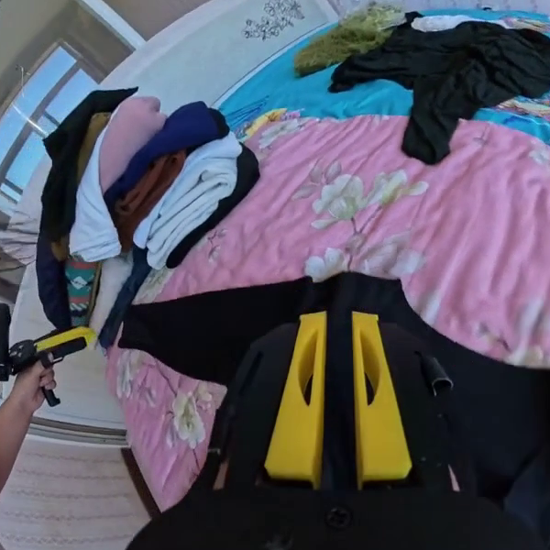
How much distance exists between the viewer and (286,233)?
0.408m

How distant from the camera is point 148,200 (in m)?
0.511

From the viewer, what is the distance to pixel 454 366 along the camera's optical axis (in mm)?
191

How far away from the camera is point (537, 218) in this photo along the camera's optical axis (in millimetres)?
180

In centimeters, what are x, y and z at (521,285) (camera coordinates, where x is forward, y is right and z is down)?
(17.2, 23.5, 0.0)

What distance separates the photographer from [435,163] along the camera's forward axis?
0.295 metres

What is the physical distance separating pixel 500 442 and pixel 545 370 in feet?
0.265

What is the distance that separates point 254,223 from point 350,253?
0.210m

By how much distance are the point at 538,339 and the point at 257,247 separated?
0.406 m

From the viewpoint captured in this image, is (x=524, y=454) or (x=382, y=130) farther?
(x=382, y=130)

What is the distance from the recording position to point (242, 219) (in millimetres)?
500

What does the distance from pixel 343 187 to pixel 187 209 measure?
34.4cm

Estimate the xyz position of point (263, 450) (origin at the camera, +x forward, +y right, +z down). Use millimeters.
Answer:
(59, -5, 46)

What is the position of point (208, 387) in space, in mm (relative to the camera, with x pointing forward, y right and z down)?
(365, -107, 163)

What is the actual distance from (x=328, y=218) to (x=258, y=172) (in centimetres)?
23.8

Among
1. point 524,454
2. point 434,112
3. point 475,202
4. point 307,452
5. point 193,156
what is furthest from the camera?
point 193,156

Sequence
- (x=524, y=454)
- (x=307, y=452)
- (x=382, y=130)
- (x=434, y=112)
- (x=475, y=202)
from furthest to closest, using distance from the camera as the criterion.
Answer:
(x=382, y=130) → (x=434, y=112) → (x=475, y=202) → (x=524, y=454) → (x=307, y=452)

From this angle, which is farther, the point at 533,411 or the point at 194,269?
the point at 194,269

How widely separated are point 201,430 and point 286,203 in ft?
1.274

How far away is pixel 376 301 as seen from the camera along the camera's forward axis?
0.267m

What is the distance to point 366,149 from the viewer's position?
0.396 m

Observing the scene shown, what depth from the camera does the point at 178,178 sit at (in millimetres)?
524

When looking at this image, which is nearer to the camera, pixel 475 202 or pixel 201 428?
pixel 475 202
